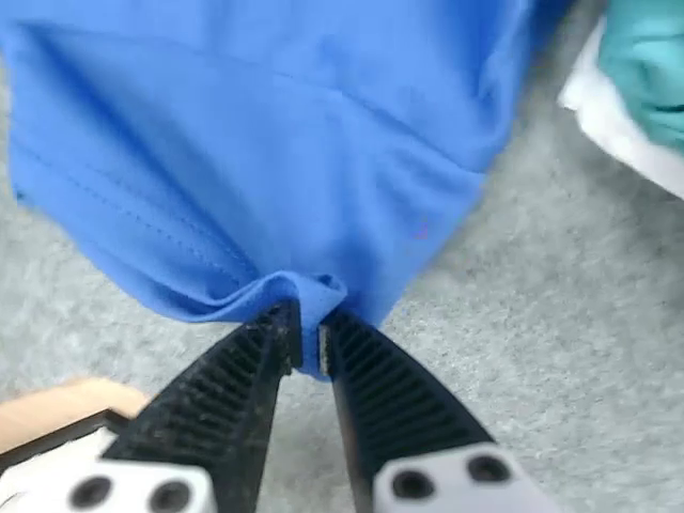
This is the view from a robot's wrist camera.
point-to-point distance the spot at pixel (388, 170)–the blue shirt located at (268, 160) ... 4 cm
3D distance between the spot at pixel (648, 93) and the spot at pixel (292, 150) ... 10 cm
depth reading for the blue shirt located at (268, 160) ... 16 cm
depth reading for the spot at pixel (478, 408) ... 20 cm
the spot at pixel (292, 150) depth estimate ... 16 cm
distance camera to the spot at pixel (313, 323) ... 13 cm
